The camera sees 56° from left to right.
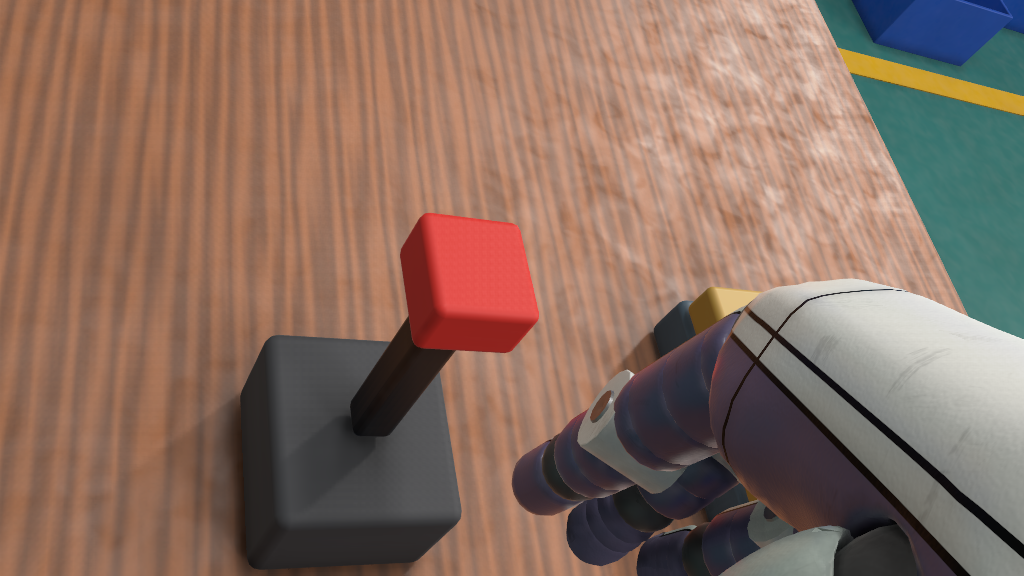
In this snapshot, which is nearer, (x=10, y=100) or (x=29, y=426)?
(x=29, y=426)

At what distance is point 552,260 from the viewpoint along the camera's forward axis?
2.656 feet

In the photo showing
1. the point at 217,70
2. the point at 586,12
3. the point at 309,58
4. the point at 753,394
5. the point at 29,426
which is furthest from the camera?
the point at 586,12

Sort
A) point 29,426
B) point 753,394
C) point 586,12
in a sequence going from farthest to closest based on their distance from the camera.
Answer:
point 586,12, point 29,426, point 753,394

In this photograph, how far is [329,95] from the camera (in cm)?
80.2

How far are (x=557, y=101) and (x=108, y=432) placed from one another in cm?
52.2

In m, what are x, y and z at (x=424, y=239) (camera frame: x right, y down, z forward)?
(-0.039, -0.022, 0.438)

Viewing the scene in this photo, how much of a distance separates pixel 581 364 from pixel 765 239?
290 mm

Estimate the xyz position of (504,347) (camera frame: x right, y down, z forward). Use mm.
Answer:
(-4, 28, 454)

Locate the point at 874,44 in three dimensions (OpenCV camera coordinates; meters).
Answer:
(1.131, -0.760, 3.033)

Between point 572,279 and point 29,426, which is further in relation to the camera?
point 572,279

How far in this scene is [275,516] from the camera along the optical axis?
519 mm

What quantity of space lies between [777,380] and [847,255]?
94.1 cm

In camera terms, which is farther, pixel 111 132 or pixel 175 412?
pixel 111 132

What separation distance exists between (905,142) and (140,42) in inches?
97.91

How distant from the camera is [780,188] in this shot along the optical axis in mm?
1008

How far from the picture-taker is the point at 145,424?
1.926 ft

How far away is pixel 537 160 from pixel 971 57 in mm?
2943

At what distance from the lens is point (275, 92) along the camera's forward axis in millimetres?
778

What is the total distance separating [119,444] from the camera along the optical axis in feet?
1.883

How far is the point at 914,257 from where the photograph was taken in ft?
3.430

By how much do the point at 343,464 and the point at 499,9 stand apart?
0.571m

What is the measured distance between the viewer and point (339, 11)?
0.863 metres
